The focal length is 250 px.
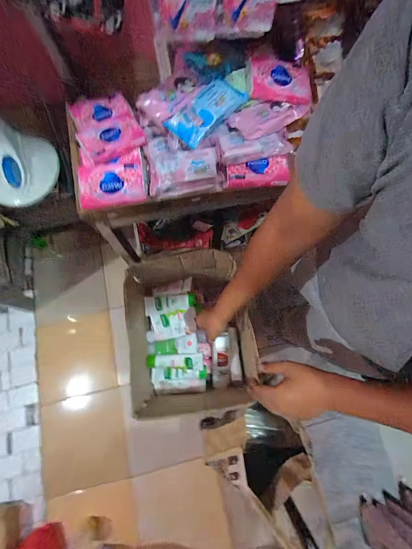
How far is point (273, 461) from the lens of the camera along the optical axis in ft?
2.523

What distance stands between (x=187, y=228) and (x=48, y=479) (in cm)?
130.8

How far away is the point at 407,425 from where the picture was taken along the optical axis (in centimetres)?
34.9

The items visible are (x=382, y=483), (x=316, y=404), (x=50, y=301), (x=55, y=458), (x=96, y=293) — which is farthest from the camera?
(x=96, y=293)

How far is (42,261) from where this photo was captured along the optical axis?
142.8 centimetres

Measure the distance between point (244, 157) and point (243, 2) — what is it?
260mm

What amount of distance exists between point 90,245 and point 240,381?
4.053 ft

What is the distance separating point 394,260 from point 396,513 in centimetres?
53.5

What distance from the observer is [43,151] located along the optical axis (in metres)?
0.907

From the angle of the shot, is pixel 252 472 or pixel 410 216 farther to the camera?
pixel 252 472

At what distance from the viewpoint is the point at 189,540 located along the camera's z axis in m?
1.076

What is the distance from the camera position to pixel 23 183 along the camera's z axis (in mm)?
920

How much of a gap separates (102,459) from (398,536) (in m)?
1.285

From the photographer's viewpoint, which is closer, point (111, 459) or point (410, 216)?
point (410, 216)

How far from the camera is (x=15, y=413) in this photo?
1258 millimetres

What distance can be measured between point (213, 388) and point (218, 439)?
216 millimetres

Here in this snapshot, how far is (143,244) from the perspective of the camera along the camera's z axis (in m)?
1.051

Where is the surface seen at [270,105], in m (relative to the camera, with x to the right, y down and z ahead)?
(0.162, -0.424, 0.634)

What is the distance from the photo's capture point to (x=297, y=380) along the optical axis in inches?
17.63

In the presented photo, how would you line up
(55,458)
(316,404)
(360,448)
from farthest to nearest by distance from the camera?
(55,458)
(360,448)
(316,404)

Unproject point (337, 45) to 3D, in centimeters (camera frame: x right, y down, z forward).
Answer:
(35.9, -62.3, 68.7)

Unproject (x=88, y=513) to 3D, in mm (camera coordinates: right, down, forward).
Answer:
(-523, 1065, 1122)

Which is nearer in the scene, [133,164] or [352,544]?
[352,544]
